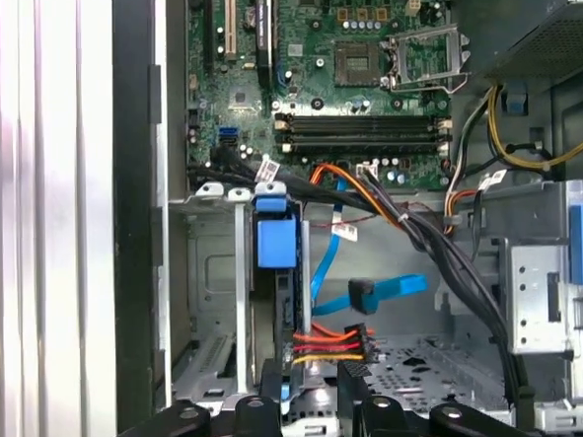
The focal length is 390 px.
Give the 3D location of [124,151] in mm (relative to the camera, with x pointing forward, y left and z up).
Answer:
(202, 86, 35)

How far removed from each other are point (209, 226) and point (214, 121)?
0.319ft

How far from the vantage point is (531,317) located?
22.0 centimetres

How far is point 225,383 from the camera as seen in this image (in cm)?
24.0

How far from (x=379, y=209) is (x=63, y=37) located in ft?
1.13

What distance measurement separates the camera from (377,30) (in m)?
0.37

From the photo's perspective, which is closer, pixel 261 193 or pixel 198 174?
pixel 261 193

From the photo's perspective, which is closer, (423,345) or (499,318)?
(499,318)

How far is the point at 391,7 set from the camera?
1.219 feet

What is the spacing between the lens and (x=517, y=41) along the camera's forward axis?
11.14 inches

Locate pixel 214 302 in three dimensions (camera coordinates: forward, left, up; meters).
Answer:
(0.370, 0.073, -0.080)

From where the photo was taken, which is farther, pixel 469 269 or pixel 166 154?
pixel 469 269

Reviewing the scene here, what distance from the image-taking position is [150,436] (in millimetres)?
94

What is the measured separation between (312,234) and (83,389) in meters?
0.27

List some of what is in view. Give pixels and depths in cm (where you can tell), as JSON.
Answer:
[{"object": "blue data cable", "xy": [368, 294]}, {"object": "orange-red plug", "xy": [352, 347], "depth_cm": 23.0}, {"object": "motherboard", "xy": [348, 74], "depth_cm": 36.7}]

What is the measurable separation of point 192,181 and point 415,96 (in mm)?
221

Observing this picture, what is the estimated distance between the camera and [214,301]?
37.0 cm

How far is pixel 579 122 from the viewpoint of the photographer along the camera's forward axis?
351mm
